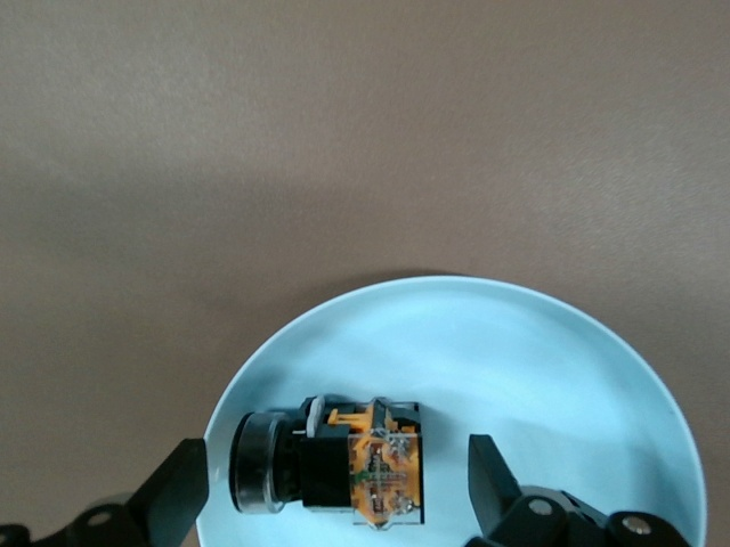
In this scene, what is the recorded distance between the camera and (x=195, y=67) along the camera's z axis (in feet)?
0.531

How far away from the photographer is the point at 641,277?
161 mm

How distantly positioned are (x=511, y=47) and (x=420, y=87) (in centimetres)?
3.4

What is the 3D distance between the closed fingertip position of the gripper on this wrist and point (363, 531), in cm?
4.7

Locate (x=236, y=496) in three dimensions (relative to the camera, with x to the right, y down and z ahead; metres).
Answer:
(-0.045, 0.074, 0.150)

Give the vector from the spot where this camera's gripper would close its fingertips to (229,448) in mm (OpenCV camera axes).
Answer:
(-43, 3, 4)

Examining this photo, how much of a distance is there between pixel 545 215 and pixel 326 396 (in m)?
0.107

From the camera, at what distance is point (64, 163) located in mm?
171

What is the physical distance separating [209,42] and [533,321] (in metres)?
0.156

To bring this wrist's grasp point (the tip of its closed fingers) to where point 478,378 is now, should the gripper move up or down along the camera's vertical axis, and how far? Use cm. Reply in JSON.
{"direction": "up", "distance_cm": 2.4}

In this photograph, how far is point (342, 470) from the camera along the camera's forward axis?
148 millimetres

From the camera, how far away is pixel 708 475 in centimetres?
17.0

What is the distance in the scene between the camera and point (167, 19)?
160 mm

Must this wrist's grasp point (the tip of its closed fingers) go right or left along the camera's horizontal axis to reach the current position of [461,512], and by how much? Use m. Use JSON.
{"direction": "right", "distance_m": 0.048}

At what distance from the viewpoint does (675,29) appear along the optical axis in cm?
14.8

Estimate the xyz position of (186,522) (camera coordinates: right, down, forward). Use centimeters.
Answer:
(-5.6, 7.4, 13.4)

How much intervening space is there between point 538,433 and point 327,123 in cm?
14.2

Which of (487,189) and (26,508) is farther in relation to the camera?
(26,508)

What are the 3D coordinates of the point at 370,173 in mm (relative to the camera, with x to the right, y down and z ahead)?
(1, -39, 163)

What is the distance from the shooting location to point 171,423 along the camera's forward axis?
184mm

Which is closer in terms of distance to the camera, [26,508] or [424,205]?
[424,205]

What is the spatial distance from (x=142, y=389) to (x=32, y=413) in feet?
0.170

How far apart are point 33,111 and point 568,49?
0.199 meters

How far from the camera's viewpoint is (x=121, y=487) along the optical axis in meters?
0.190

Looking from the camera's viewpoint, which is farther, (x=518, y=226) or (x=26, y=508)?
(x=26, y=508)
